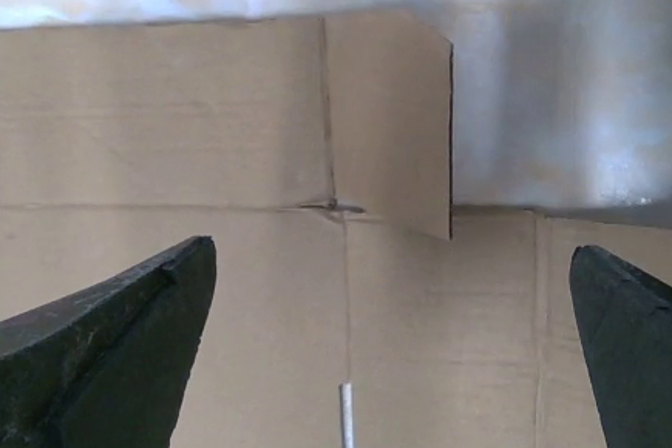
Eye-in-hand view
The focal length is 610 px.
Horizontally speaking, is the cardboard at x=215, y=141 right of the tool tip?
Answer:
No
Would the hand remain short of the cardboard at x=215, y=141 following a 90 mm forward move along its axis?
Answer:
No
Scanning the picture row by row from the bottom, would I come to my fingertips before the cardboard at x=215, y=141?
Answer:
Yes
